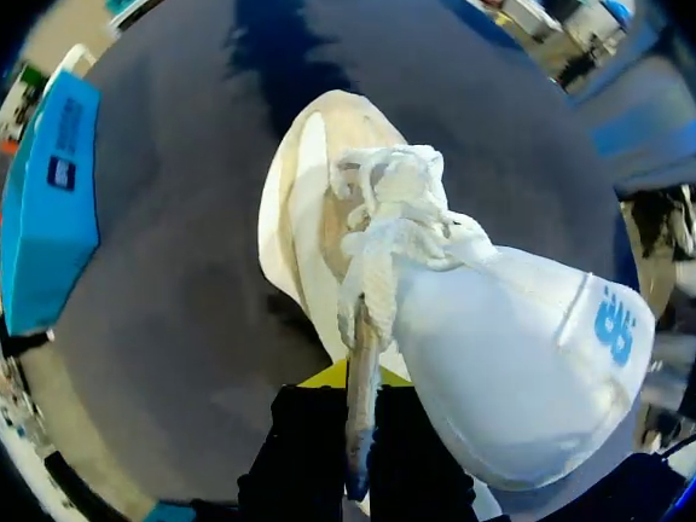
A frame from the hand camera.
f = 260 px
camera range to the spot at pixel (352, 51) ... 21.0 cm
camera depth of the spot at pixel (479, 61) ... 20.3 cm
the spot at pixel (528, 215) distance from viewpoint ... 19.9 cm
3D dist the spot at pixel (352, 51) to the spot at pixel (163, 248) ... 29.0 cm
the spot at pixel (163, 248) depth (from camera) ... 21.4 cm
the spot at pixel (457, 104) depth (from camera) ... 20.4 cm
